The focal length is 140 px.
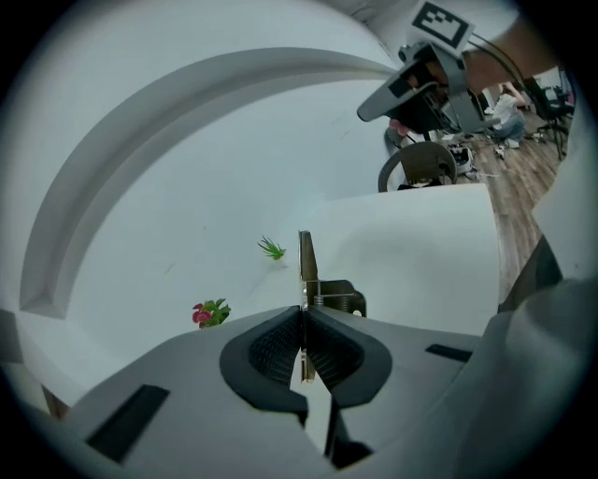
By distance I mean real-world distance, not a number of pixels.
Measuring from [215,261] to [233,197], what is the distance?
235 mm

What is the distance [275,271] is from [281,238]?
0.144 metres

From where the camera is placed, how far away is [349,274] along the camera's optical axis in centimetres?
30.7

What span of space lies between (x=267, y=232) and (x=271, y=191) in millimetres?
166

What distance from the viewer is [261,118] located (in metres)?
0.484

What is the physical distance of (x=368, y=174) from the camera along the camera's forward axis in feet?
2.940

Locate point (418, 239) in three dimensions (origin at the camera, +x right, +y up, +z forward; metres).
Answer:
(0.253, 0.000, 0.249)

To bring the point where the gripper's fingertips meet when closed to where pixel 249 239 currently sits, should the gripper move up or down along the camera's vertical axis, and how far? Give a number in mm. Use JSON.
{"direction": "up", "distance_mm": 54}

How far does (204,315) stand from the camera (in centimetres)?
33.7

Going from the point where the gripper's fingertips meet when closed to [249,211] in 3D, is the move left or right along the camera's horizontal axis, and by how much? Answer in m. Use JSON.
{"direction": "left", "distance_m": 0.195}

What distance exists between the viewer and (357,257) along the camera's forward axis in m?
0.328

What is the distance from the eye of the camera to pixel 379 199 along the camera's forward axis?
0.429 metres

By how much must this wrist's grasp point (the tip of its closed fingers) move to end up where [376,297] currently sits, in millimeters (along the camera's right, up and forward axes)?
(133, -55, 121)

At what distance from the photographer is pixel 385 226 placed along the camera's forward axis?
0.336 metres

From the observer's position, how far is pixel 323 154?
0.671 metres

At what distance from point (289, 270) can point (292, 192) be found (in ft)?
1.103

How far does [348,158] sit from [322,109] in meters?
0.330

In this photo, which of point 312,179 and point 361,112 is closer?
point 361,112

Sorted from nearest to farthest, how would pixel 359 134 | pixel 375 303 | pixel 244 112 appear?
1. pixel 375 303
2. pixel 244 112
3. pixel 359 134

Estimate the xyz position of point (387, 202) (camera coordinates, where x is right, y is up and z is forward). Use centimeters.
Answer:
(27.6, 11.5, 39.4)

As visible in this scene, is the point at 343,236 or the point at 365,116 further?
the point at 343,236

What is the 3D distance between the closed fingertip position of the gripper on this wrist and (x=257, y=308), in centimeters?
38.1

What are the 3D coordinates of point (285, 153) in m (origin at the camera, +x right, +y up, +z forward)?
(-0.060, 0.372, 0.560)

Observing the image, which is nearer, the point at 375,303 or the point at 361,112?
the point at 361,112

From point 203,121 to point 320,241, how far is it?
2.054 feet

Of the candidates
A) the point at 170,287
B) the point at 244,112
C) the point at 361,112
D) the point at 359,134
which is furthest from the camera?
the point at 359,134

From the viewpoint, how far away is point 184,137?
349 mm
